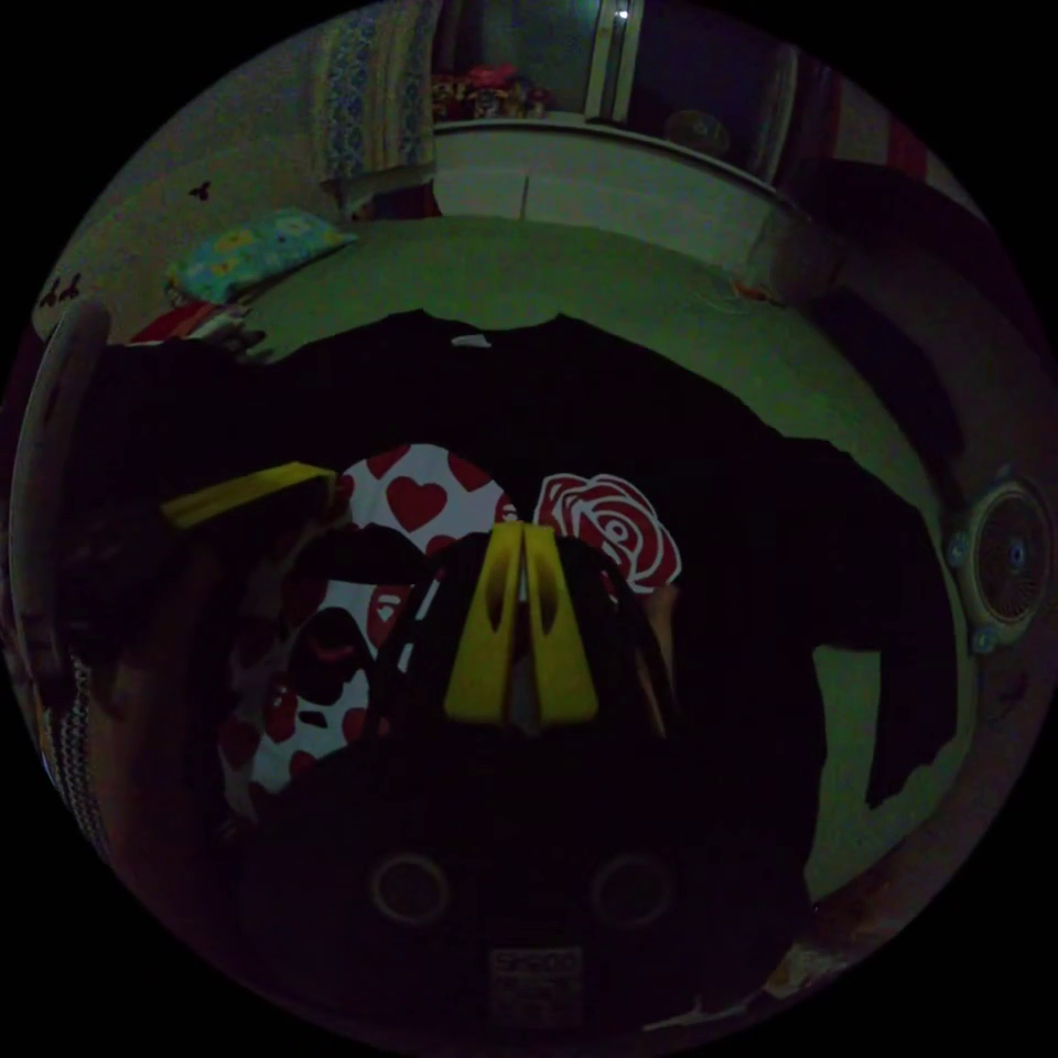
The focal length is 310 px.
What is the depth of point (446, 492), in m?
0.25
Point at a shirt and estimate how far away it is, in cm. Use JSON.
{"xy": [751, 519], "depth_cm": 24.5}
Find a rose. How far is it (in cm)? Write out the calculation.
Location: (611, 529)
Edges: (547, 477), (680, 571)
Size in the image = √((680 - 547)² + (571 - 477)²) = 163 px
Physical size ≈ 13.5 cm
Depth = focal length × physical size / size in the image = 310 × 13.5 / 163 = 25.7 cm
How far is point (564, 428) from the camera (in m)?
0.28
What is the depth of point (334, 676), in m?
0.18
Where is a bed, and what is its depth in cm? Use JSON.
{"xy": [552, 269], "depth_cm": 54.1}
